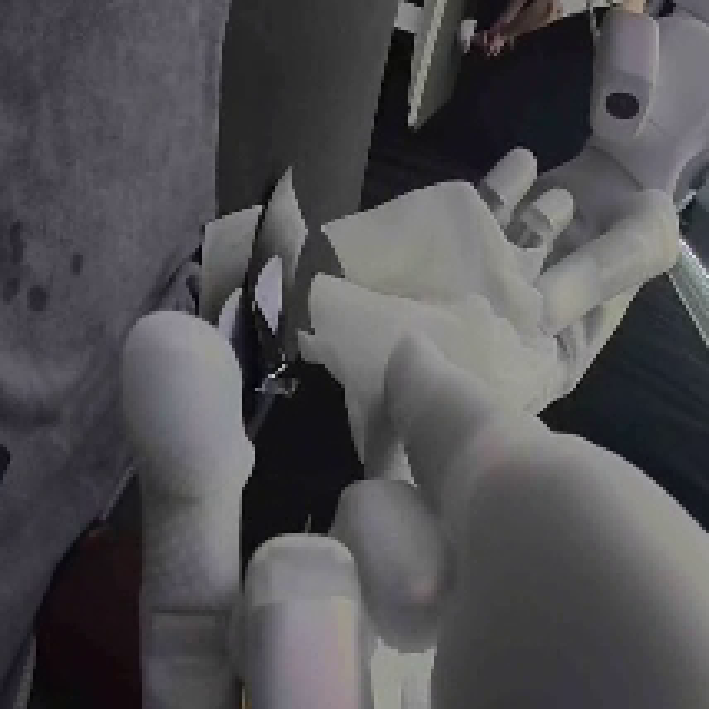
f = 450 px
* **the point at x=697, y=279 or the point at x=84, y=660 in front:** The point at x=84, y=660.
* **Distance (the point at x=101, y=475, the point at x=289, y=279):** 11.6 in.
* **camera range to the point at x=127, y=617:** 6.9 in.
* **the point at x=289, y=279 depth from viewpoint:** 19.2 in.
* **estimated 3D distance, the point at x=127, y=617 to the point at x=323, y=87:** 15.8 in.
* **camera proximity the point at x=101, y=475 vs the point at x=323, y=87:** The point at x=101, y=475.
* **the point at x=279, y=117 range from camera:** 14.6 in.
